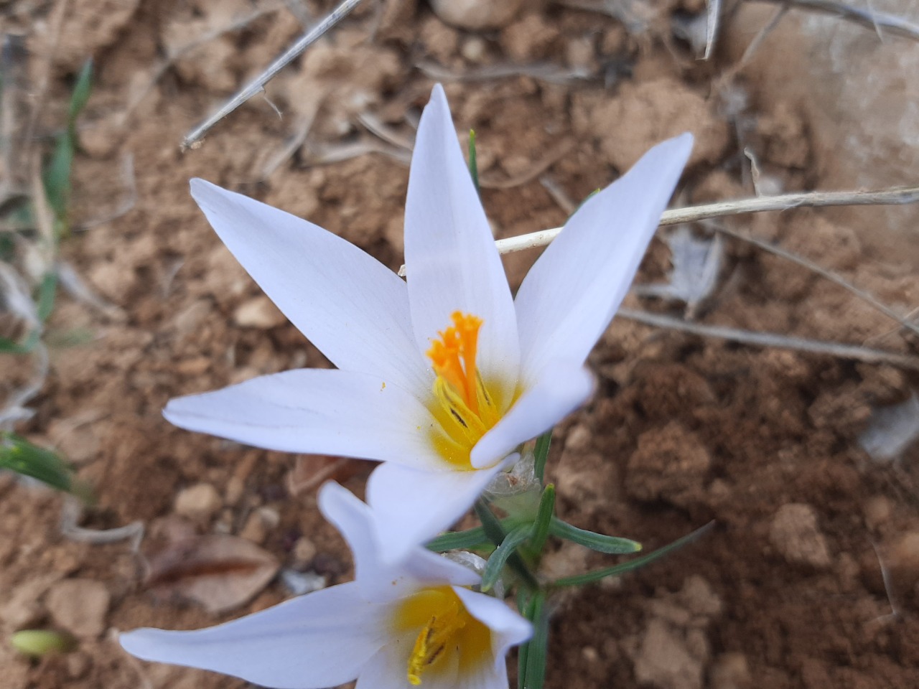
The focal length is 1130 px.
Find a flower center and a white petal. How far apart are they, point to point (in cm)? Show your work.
Flower center: at (460, 389), depth ≈ 10.8 cm
White petal: at (455, 250), depth ≈ 11.0 cm
Offset in the image plane ≈ 1.3 cm
Depth offset = 11.0 − 10.8 = 0.2 cm
Distance = √(offset in the image plane² + depth offset²) = √(1.3² + 0.2²) = 1.3 cm
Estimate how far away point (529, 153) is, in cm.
15.9
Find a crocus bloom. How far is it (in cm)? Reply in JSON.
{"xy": [429, 331], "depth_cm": 11.1}
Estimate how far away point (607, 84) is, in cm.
16.3
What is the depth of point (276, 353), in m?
0.154
